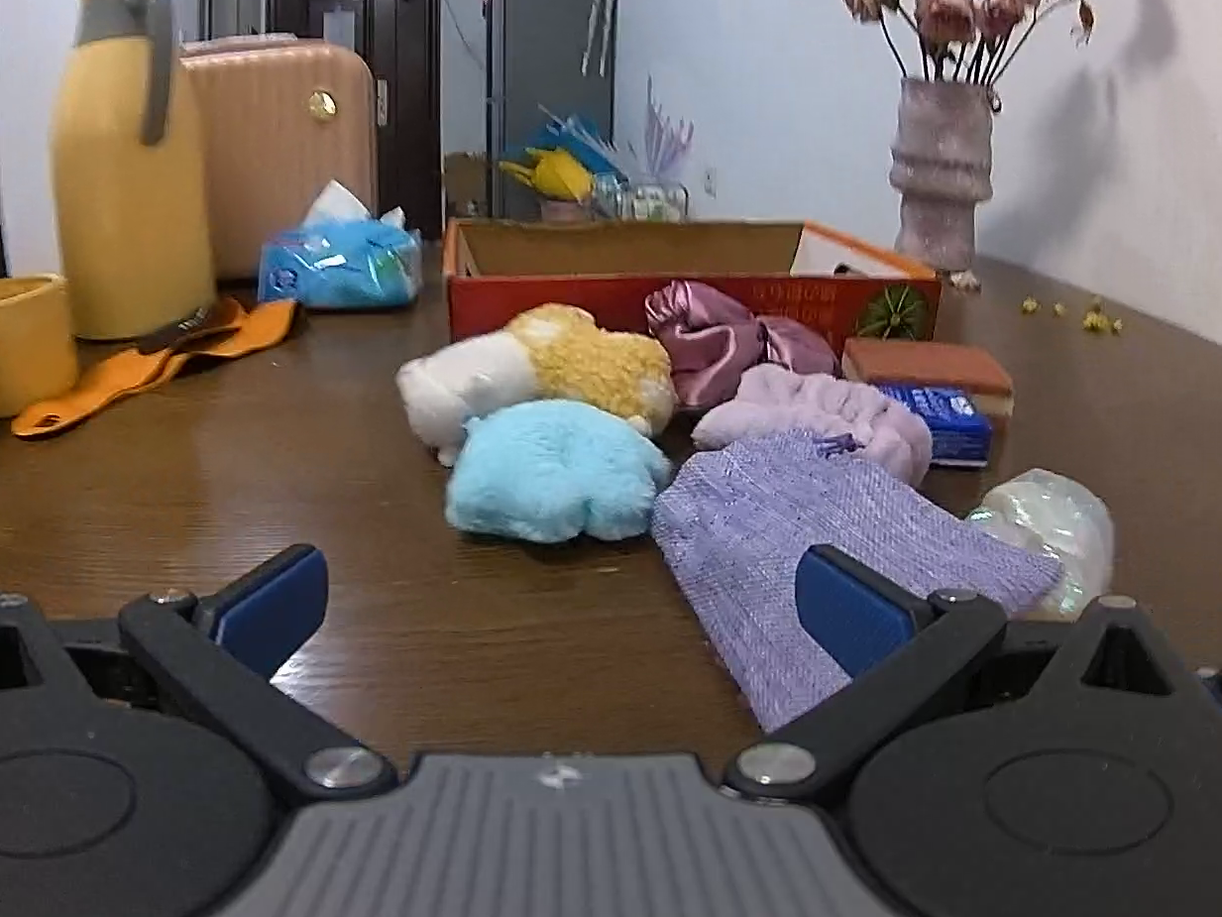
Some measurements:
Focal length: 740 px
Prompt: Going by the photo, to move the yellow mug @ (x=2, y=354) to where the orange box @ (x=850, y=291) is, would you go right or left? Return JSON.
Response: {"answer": "right"}

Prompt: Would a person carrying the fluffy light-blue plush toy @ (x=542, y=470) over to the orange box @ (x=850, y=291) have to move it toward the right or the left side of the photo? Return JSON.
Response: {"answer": "right"}

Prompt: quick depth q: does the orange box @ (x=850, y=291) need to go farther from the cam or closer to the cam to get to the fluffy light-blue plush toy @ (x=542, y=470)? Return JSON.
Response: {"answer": "closer"}

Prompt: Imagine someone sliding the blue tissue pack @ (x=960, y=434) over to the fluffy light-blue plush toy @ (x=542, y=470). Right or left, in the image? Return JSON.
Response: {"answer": "left"}

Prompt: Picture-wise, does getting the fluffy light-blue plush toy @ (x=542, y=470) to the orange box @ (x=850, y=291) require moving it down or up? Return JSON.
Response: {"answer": "up"}

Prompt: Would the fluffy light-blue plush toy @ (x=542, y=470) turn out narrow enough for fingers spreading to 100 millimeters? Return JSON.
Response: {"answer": true}

